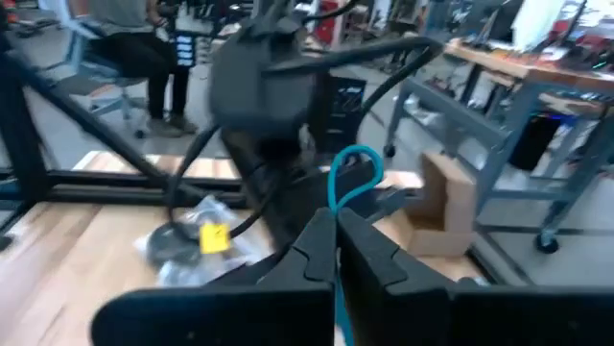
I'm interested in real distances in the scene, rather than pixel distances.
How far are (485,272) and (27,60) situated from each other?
73.6cm

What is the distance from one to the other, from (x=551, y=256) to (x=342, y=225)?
7.456 feet

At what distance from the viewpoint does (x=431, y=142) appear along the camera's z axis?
3.012m

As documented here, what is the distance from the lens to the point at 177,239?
0.444m

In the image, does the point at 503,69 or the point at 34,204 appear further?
the point at 503,69

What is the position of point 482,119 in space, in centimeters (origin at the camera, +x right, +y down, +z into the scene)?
(90.0, -26.6, 158.6)

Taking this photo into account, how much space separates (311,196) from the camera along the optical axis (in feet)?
0.685

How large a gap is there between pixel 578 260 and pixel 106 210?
234.9cm

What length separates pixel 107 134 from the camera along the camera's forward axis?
468mm

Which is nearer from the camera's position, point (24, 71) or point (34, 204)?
point (24, 71)

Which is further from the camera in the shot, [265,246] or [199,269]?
[265,246]

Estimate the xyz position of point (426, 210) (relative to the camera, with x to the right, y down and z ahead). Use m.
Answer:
(0.227, 0.072, 0.589)

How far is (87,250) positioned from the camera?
433 millimetres

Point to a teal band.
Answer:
[354, 178]

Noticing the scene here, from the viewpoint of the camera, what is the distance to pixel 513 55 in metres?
1.483

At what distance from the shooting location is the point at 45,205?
49.7 centimetres

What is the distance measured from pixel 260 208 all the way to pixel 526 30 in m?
4.085

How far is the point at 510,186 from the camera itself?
1627 millimetres
